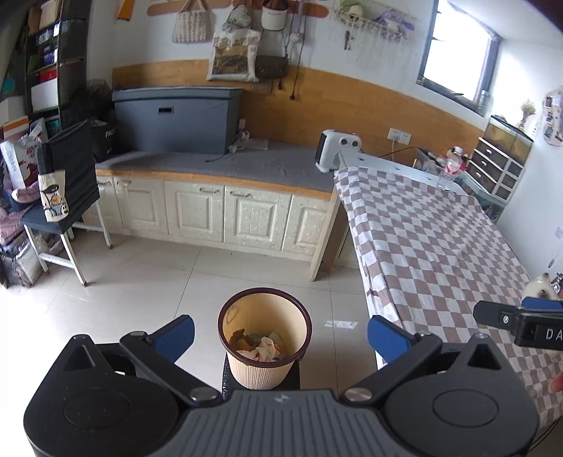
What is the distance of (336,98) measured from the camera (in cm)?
141.9

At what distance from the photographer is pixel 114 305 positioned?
1.142m

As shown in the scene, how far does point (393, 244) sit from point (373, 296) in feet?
0.559

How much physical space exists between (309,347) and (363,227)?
2.384 feet

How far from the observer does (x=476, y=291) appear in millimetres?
514

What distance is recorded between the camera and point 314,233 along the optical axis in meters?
1.441

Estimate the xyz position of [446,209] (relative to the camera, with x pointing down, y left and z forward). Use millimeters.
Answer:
(-176, -614, 826)

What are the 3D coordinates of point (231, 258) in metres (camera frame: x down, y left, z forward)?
(0.009, 0.293, 1.523)

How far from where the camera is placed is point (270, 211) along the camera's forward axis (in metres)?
1.364

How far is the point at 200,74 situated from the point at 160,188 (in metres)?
0.811

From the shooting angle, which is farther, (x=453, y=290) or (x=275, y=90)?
(x=275, y=90)

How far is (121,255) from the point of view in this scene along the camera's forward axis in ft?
4.560

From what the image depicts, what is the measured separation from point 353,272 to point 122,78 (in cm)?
209.7

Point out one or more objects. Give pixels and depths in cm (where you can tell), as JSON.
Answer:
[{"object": "grey counter", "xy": [234, 169], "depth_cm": 123.8}, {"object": "stool", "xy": [78, 190], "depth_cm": 98.1}, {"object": "heater", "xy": [338, 150]}, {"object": "grey box", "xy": [175, 118], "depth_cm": 119.6}]

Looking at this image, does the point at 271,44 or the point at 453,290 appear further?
the point at 271,44

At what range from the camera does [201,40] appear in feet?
3.776

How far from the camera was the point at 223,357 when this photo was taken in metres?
1.064

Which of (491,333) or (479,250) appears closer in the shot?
(491,333)
